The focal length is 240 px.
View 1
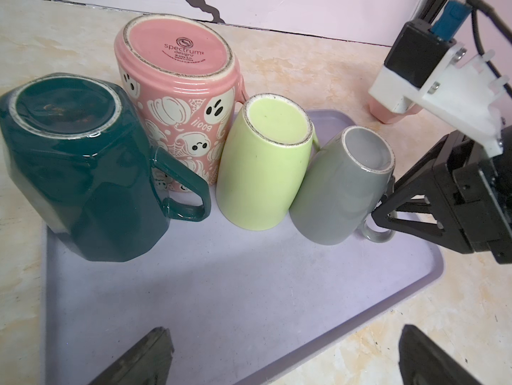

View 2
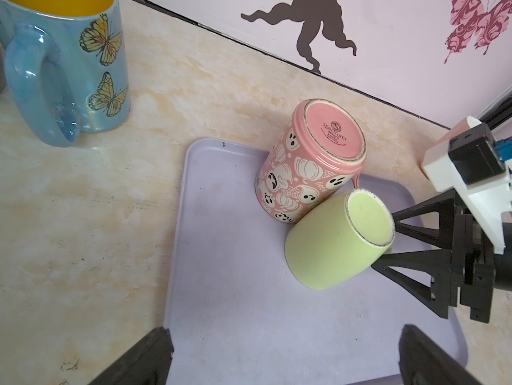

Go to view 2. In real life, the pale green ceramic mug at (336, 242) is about 118 mm long.
